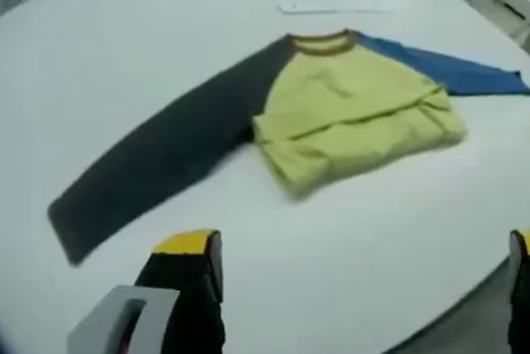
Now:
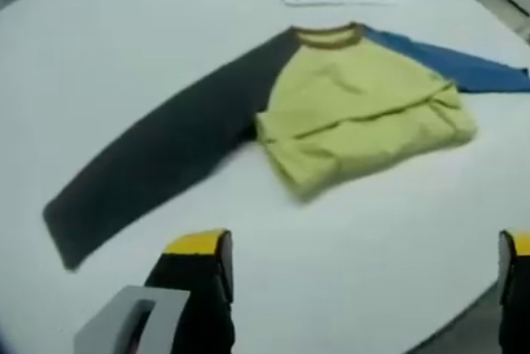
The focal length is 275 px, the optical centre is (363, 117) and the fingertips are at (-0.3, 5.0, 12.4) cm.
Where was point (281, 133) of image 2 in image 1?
[276, 135]
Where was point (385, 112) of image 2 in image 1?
[376, 114]
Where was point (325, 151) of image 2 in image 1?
[318, 151]
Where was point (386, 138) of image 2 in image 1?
[377, 139]
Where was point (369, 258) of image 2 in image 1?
[361, 253]
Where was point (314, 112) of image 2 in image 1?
[308, 115]
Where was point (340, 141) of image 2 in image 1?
[332, 143]
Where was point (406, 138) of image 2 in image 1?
[396, 138]
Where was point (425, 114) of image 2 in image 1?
[415, 116]
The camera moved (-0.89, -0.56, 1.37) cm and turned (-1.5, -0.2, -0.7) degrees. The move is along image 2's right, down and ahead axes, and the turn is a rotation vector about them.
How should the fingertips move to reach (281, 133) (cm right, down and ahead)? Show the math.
Same point in image 1: (276, 135)
Lens distortion: small
Corrected for the turn = (276, 135) rotated by (1.5, 0.2, 0.7) degrees = (277, 127)
Parallax in y = 127 - 133 = -6 px, too small to triangulate
Depth ≈ 29.0 cm
Right of the camera ≈ -9.0 cm
Down from the camera ≈ 1.8 cm
From the fingertips = (right, down, depth) - fingertips = (-9.0, 1.8, 29.0) - (-0.3, 5.0, 12.4) = (-8.7, -3.2, 16.6) cm
Is that point where the fingertips would close? no
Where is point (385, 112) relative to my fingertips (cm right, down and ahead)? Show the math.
Same point in image 1: (376, 114)
Lens distortion: small
Corrected for the turn = (376, 114) rotated by (1.5, 0.2, 0.7) degrees = (377, 107)
Parallax in x = 377 - 385 = -8 px, too small to triangulate
Depth ≈ 35.6 cm
Right of the camera = (x - centre x) · depth / focal length = (385 - 363) · 35.6 / 275 = 2.8 cm
Down from the camera = (y - centre y) · depth / focal length = (112 - 117) · 35.6 / 275 = -0.6 cm
From the fingertips = (right, down, depth) - fingertips = (2.8, -0.6, 35.6) - (-0.3, 5.0, 12.4) = (3.1, -5.6, 23.2) cm
Is that point where the fingertips would close? no
